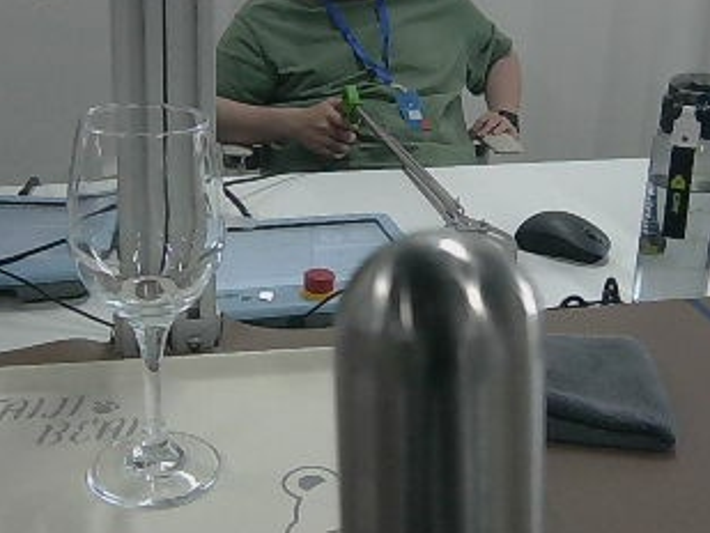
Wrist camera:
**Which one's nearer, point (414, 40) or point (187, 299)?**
point (187, 299)

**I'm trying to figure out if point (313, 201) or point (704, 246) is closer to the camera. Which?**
point (704, 246)

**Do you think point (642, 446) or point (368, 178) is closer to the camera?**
point (642, 446)

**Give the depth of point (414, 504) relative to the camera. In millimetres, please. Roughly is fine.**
approx. 99 mm

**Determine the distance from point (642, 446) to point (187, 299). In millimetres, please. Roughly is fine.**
approx. 280 mm

